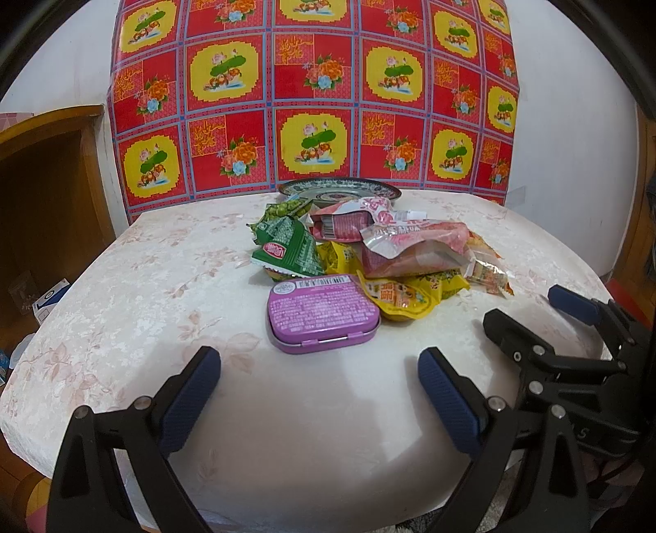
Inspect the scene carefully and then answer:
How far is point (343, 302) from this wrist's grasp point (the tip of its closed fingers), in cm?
2.7

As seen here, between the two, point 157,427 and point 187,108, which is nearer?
point 157,427

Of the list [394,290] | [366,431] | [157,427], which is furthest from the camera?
[394,290]

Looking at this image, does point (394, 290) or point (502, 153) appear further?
point (502, 153)

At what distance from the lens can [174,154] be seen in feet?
1.113

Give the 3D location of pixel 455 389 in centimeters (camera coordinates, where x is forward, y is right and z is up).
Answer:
(7.4, 5.0, -4.0)

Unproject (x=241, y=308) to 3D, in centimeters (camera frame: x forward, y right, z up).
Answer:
(15.2, -4.8, -1.9)

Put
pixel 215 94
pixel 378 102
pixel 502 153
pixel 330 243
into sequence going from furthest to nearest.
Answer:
pixel 502 153, pixel 378 102, pixel 215 94, pixel 330 243

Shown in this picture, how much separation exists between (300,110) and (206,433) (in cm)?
43.1

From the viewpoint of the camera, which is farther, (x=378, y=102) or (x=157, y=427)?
(x=378, y=102)

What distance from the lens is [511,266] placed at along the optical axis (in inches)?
7.63

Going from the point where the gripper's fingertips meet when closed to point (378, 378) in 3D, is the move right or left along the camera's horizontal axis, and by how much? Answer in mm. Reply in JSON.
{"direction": "right", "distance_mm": 29}

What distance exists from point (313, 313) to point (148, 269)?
17.0cm

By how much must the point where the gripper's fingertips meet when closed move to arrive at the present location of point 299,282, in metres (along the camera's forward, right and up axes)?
(0.015, -0.010, 0.033)

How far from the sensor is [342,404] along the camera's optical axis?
10.0 centimetres

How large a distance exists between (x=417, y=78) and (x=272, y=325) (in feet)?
1.606

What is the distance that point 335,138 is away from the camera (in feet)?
1.253

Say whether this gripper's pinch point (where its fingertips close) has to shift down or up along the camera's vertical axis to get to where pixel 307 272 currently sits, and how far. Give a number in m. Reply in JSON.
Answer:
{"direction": "up", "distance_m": 0.039}

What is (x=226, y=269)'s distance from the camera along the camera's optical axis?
0.623 feet

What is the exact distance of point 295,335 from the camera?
0.117 meters

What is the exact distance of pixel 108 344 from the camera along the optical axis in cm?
11.8

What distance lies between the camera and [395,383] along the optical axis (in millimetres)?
107

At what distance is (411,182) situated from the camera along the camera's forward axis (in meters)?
0.449

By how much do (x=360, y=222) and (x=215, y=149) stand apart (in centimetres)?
31.0

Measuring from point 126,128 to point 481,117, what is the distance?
2.304ft

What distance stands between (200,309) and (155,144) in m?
0.364

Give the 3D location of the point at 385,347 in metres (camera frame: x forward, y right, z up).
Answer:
(0.125, 0.036, -0.036)
